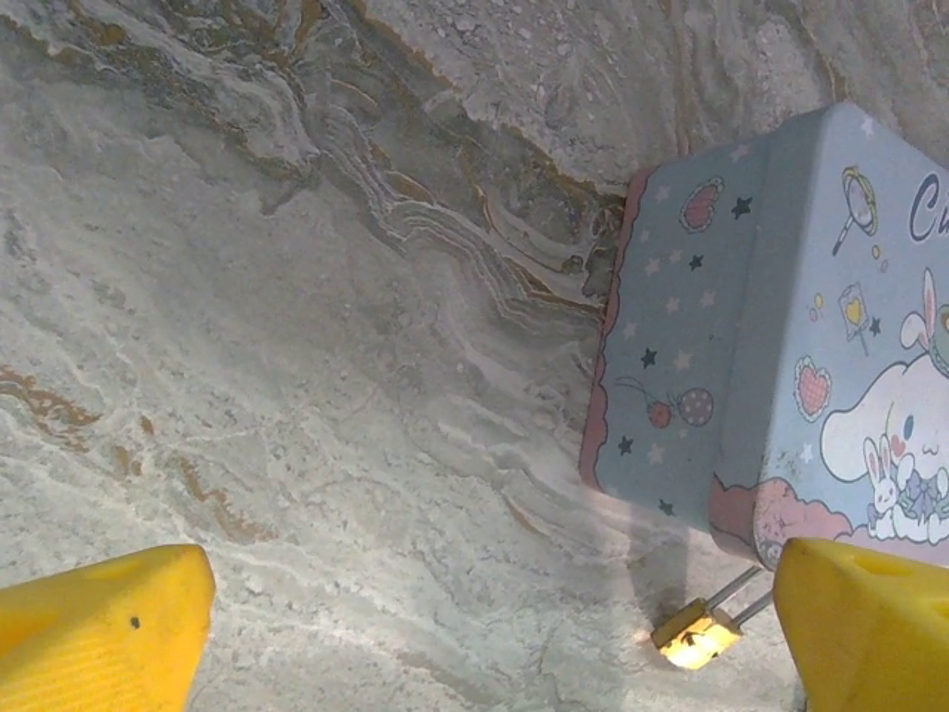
Q: After a vertical cut through the gripper's center, which piece, right or left, should I keep to hold on to the padlock?
[A] right [B] left
A: A
Q: As the wrist camera sees it, which direction, left or right, takes the gripper away from contact with the padlock?
[A] right [B] left
A: B
Q: In which direction, right or left, would the tin box at (742, 328) travel across the frame if it were brought toward the middle?
[A] left [B] right
A: A
